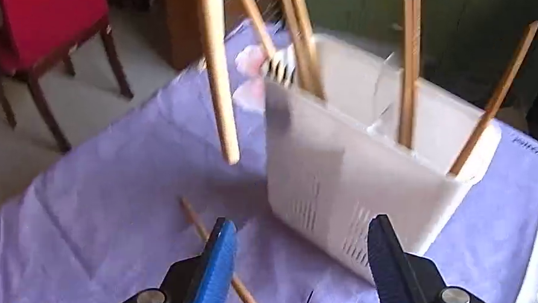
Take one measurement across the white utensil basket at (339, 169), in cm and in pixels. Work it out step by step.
True size ~ 13.2 cm
Edge pixels: (266, 82), (451, 215)
Size in pixels = sqrt((451 - 266)**2 + (215 - 82)**2) = 228 px
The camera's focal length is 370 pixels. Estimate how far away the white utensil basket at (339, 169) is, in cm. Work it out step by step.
Depth = focal length * true size / size in pixels = 370 * 13.2 / 228 = 21.4 cm
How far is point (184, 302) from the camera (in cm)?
7.7
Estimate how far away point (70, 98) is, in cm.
149.7
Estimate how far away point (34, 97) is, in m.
1.07
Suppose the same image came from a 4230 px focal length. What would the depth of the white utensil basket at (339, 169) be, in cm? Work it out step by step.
Depth = focal length * true size / size in pixels = 4230 * 13.2 / 228 = 244.9 cm
